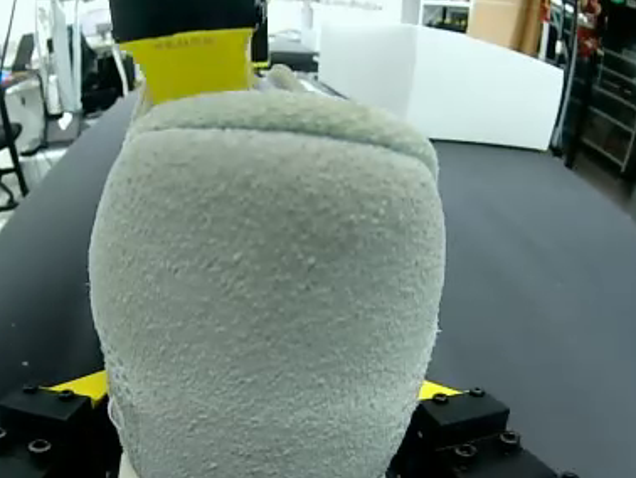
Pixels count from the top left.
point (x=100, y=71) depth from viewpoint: 320 cm
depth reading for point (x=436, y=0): 374 cm
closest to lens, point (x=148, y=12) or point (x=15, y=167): Point (x=148, y=12)
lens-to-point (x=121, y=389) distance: 6 cm
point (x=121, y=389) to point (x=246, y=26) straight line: 8 cm
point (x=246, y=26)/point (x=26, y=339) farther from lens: Point (x=26, y=339)
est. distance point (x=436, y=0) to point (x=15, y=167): 484 cm
